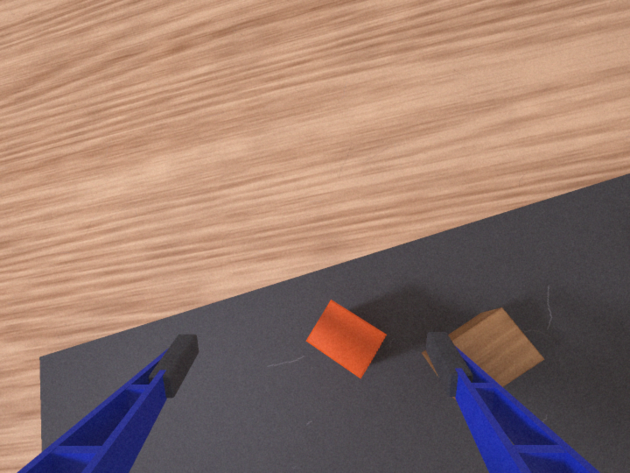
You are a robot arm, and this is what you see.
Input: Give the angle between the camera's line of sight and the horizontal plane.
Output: About 71°
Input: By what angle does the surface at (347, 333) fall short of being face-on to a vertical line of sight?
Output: About 0°
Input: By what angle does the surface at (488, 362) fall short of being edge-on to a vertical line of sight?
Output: About 90°
